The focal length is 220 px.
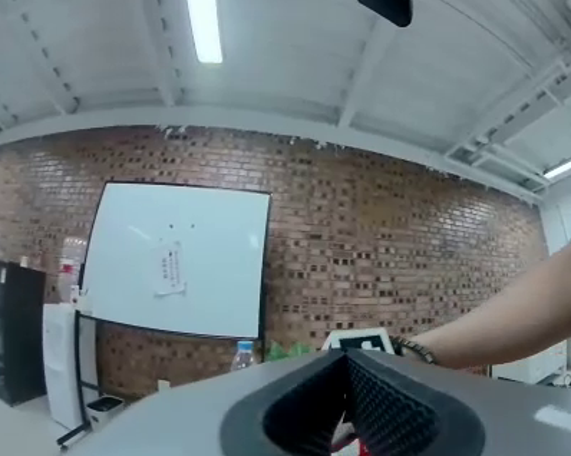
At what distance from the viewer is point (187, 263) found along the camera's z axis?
128.2cm

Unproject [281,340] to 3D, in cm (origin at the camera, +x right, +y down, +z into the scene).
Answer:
(-5.3, 79.6, 144.2)

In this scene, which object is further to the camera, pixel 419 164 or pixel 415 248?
pixel 419 164

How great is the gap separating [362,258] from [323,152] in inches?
41.15

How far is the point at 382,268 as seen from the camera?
163.2cm

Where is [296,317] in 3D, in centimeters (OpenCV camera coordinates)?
(5.9, 64.6, 149.6)

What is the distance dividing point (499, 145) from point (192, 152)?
3.167 meters

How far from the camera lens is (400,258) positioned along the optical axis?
1.666 meters

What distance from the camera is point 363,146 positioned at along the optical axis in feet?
6.615

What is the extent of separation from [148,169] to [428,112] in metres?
2.725

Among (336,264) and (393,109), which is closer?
(336,264)

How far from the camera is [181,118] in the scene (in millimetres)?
1984

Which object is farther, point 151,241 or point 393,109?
point 393,109

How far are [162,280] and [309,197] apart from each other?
121.5 cm

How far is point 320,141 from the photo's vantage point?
6.573ft

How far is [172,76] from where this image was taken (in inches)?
73.12

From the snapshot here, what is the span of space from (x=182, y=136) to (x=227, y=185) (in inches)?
27.18

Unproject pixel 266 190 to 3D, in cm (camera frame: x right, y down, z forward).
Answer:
(-16.1, -30.9, 180.2)

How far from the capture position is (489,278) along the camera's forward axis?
1.626 metres

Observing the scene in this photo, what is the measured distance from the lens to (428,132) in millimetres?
2083

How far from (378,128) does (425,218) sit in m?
1.197
